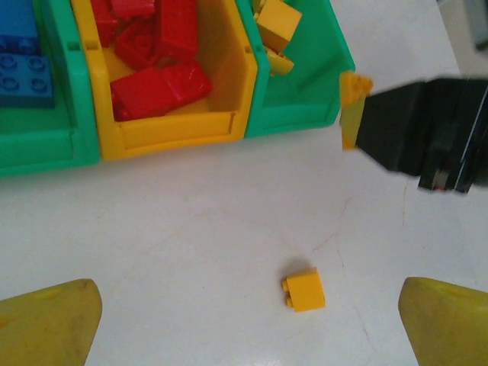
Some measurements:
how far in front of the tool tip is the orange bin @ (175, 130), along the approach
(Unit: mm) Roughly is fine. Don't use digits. one hundred fifty-four millimetres
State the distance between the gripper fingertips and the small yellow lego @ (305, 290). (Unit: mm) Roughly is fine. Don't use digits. two hundred two millimetres
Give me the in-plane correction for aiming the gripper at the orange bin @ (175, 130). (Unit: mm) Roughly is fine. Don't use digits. left: fifty-five millimetres / up: nine millimetres
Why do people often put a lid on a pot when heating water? The lid keeps heat and steam in, so the water boils sooner.
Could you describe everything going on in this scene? A pale tabletop holds a row of open plastic bins, green and yellow-orange, with blue, red and yellow toy bricks sorted inside them. One small yellow brick sits by itself on the table. Yellow gripper fingers show at the lower corners, and a blurry black object with a yellow tip reaches in from the right.
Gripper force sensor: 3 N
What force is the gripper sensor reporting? 3 N
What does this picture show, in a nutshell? It shows toy bricks sorted by colour into plastic bins on a pale table, with one small yellow brick left outside them.
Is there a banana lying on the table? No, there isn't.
